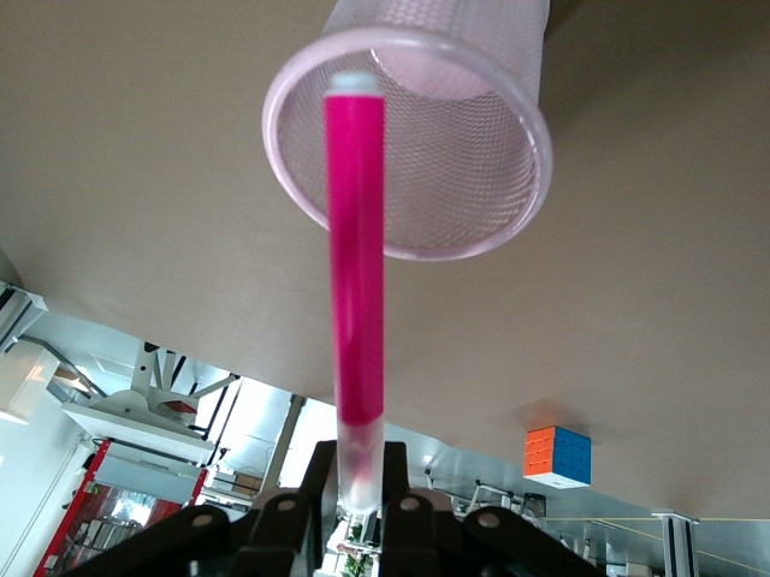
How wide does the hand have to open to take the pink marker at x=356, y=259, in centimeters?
Roughly 1.2cm
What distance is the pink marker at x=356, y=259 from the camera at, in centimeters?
Roughly 10.1cm
